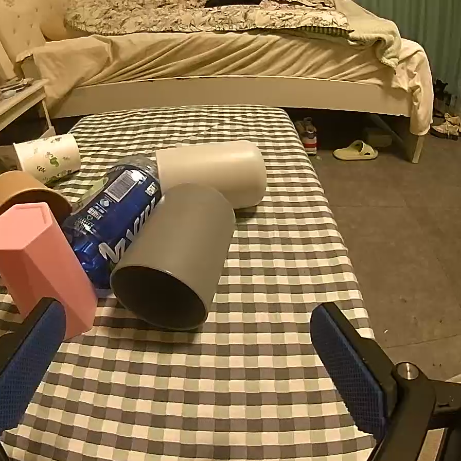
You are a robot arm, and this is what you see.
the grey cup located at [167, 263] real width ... 2.5 inches.
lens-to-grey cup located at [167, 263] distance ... 7.5 inches.
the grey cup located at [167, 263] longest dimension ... 4.5 inches.
